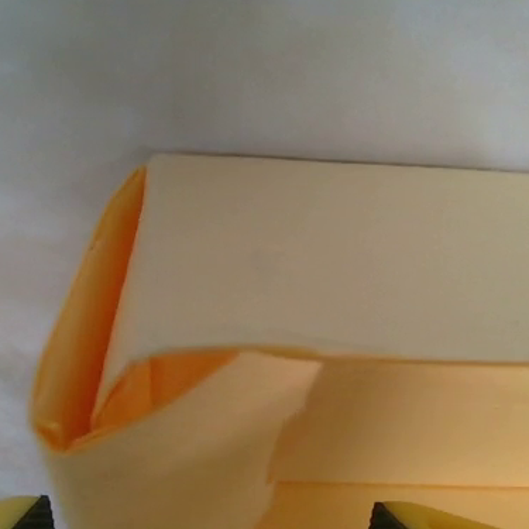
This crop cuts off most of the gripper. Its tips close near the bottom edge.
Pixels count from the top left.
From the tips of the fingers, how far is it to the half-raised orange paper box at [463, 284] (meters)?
0.056 metres

